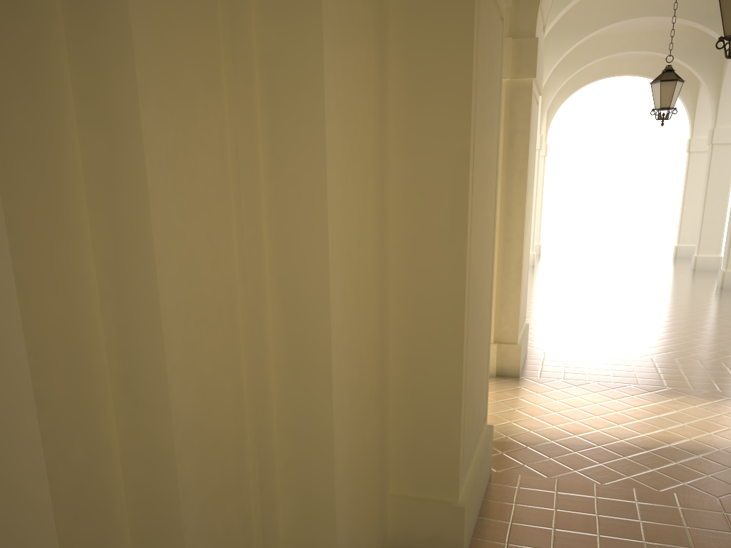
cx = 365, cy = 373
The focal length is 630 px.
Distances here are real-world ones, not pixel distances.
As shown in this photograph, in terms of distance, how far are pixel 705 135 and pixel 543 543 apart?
21.6 m

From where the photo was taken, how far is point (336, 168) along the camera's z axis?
2.75 metres

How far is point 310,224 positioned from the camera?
273 cm

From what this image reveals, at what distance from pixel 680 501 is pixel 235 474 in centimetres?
368

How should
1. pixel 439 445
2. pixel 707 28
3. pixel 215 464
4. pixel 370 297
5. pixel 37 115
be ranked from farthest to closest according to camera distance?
pixel 707 28 > pixel 439 445 > pixel 370 297 > pixel 215 464 > pixel 37 115

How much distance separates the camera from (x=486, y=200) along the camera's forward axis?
4166mm

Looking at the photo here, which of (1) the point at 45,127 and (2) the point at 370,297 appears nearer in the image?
(1) the point at 45,127

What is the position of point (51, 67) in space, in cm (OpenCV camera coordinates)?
(-99, -97, 197)

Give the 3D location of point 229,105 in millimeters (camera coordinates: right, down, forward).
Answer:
(-542, -1067, 2490)

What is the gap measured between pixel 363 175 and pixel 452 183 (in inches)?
24.0

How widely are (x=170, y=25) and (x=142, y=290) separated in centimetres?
90

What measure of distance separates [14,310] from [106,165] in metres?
0.57

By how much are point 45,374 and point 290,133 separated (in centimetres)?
139

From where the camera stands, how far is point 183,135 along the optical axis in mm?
2234

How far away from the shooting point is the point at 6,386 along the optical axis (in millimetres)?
2030

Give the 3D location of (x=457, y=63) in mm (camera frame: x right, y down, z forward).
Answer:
(487, -1633, 3294)

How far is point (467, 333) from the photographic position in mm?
3819

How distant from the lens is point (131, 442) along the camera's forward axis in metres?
2.38

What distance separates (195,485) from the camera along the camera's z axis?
2485mm

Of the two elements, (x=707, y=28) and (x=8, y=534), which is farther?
(x=707, y=28)

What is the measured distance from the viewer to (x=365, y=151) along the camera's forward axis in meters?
3.12

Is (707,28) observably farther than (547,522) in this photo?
Yes

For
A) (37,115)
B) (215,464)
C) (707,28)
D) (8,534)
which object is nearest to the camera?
(37,115)
